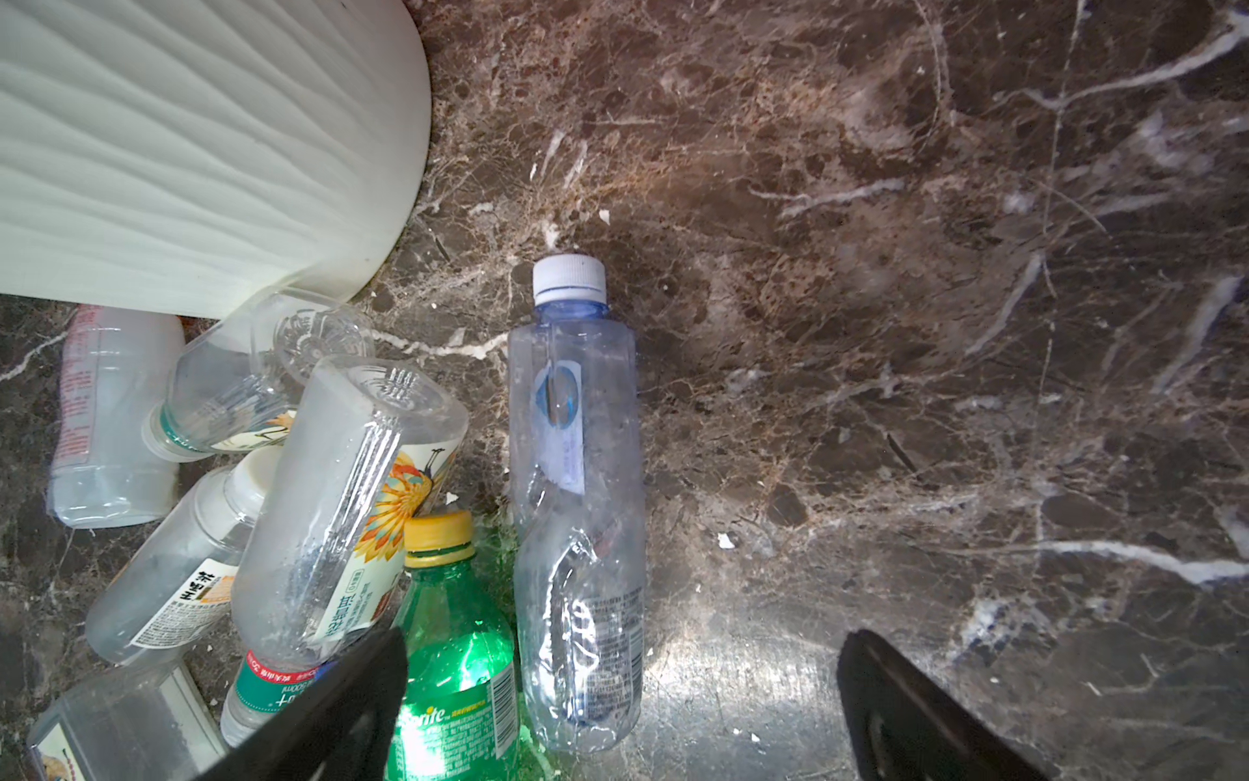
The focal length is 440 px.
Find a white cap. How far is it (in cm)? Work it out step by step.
Pixel: (570, 278)
Opposite edges: (533, 279), (605, 278)
Span in pixels = sqrt((605 - 533)^2 + (279 - 278)^2) = 72 px
Real span: about 3.1 cm
Depth = focal length * real span / span in pixels = 440 * 3.1 / 72 = 18.9 cm
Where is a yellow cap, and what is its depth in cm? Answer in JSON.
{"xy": [431, 532], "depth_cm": 19.6}
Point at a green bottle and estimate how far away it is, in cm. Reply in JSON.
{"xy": [457, 722], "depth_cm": 17.8}
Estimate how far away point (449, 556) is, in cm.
19.8
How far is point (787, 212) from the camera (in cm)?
19.5
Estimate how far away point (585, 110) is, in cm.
22.7
